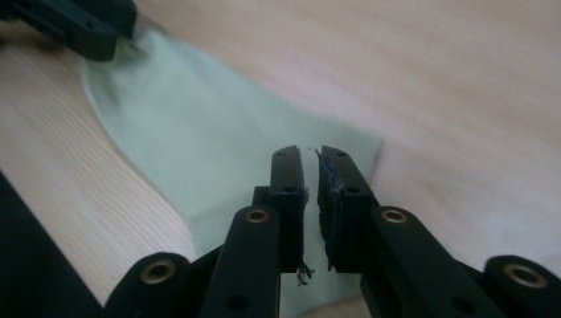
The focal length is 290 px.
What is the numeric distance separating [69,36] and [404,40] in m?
0.179

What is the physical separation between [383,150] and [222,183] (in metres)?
0.076

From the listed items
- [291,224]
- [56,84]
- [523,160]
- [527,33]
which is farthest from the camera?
[56,84]

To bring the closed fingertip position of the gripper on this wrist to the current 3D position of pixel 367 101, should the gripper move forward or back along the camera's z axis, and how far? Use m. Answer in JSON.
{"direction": "forward", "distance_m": 0.031}

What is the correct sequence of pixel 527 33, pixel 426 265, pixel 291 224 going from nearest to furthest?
pixel 426 265 < pixel 291 224 < pixel 527 33

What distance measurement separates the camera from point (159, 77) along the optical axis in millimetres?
171

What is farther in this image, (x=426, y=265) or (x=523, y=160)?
(x=523, y=160)

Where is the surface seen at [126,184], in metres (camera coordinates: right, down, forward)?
(-0.077, 0.013, 0.144)

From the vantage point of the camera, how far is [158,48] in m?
0.182

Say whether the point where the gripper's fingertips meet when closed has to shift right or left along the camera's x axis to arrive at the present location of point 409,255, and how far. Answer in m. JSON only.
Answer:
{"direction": "right", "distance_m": 0.017}

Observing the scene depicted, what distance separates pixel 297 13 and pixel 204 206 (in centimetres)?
12.8

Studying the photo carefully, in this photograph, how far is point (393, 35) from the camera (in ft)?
0.522

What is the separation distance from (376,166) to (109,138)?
14.1 cm

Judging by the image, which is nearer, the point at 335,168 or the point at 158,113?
the point at 335,168

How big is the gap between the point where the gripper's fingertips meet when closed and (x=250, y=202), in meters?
0.030

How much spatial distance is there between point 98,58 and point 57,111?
1.73 inches

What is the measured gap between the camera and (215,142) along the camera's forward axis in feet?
0.479

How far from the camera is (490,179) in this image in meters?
0.120

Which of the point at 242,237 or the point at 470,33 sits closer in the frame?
the point at 242,237

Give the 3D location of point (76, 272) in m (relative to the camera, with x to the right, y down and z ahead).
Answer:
(-0.095, 0.053, 0.133)

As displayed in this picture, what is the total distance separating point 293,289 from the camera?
9.4 cm

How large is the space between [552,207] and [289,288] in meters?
0.108

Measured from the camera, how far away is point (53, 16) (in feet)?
0.466

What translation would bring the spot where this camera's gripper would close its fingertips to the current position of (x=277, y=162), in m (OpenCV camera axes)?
(-0.010, -0.005, -0.018)

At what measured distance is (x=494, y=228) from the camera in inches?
4.42

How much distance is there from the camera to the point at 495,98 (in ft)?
0.442

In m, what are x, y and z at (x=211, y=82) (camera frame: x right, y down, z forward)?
(-0.039, -0.043, 0.163)
